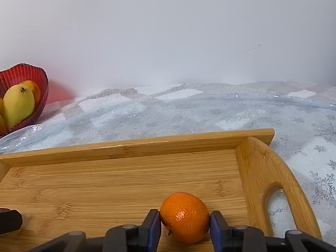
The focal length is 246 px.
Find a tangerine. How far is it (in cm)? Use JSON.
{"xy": [184, 221], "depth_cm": 13.6}
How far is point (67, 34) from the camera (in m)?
0.479
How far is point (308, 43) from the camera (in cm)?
47.5
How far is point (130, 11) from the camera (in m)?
0.455
